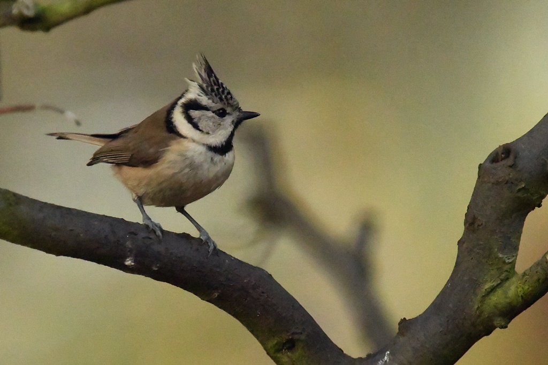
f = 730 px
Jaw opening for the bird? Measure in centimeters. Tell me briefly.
The physical width of the bird comes out to 7.2 cm.
